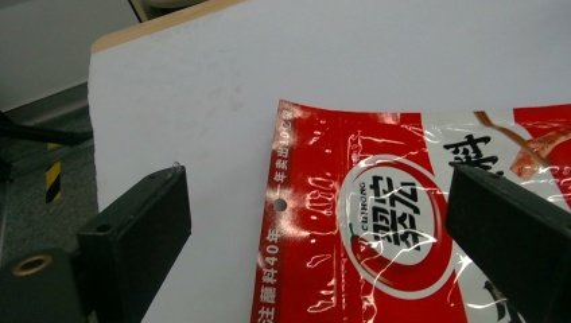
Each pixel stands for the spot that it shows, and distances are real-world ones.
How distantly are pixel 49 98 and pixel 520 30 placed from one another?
154.9cm

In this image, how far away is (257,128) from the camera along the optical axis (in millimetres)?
230

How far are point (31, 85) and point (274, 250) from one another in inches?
59.55

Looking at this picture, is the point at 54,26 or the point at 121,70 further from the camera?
the point at 54,26

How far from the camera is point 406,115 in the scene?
0.21m

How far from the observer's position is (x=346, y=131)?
0.666 feet

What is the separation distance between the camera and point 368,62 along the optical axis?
265mm

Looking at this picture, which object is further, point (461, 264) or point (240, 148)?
point (240, 148)

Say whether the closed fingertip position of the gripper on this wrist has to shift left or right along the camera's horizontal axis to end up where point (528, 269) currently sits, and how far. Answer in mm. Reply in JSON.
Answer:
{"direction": "right", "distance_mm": 45}

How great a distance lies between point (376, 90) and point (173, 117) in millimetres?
173

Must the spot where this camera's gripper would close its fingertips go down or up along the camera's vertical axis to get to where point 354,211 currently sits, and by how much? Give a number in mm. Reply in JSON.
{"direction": "down", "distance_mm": 23}

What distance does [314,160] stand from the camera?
7.43 inches

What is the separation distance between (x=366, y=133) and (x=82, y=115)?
4.608 ft

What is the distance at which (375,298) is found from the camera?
14.3cm

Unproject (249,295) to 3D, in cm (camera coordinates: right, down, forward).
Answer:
(-1.8, 7.2, 15.5)

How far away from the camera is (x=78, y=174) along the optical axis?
1079 mm

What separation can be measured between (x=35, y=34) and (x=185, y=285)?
139.8 cm

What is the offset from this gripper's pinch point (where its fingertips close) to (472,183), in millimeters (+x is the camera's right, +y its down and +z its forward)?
(43, 0, -30)

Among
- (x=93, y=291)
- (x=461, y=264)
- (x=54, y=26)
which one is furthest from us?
(x=54, y=26)

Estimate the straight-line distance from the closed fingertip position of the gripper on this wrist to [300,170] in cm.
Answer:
7.1

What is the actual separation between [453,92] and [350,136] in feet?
0.33

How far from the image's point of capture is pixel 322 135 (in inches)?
7.87

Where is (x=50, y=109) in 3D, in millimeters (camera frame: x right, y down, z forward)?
(-1009, -221, 1247)

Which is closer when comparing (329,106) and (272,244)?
(272,244)

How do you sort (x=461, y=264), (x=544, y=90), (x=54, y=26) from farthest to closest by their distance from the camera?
(x=54, y=26) > (x=544, y=90) > (x=461, y=264)

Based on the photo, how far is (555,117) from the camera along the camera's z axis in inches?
7.18

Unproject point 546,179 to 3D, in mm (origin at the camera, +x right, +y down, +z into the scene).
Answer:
(144, 10, 160)
